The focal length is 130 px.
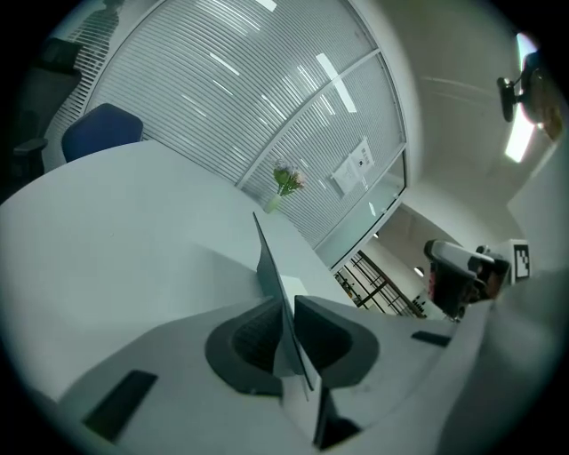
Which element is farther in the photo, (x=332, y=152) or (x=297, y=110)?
(x=332, y=152)

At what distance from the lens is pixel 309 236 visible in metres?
1.36

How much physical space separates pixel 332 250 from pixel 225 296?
6.197ft

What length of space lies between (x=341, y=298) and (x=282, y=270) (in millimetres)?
318

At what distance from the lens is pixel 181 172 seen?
16.12 inches

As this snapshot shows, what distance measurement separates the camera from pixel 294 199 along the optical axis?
102.0cm

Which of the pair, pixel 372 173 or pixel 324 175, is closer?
pixel 324 175

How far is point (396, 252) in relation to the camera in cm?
400.1

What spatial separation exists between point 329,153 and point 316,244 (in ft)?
3.15

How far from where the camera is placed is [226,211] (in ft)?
1.42

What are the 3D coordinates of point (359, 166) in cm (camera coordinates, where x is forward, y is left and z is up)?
(106.4, -67.9, 57.1)

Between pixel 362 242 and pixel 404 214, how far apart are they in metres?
3.03

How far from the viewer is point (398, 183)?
164.7 cm

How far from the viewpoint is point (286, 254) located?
49.3cm

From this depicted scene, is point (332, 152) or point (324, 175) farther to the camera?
point (324, 175)

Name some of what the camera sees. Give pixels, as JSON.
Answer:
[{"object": "thin grey cover", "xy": [268, 263]}]

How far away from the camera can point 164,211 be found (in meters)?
0.23

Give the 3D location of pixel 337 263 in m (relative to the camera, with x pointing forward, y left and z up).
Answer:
(2.127, -0.876, -0.585)
